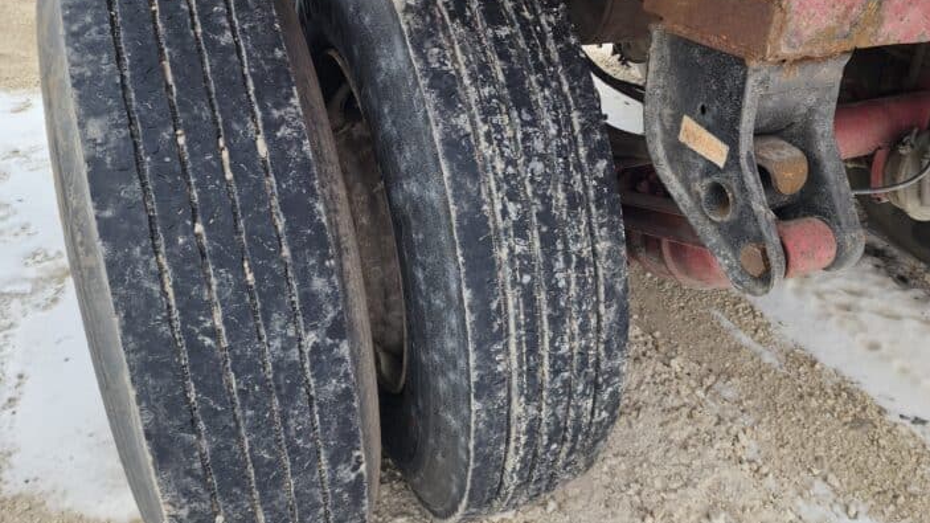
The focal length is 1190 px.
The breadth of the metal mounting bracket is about 0.29 metres.
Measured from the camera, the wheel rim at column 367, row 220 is 1.89 metres away.
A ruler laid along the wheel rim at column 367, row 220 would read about 0.56 metres.
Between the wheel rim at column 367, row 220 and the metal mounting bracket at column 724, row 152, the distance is 0.63 metres.
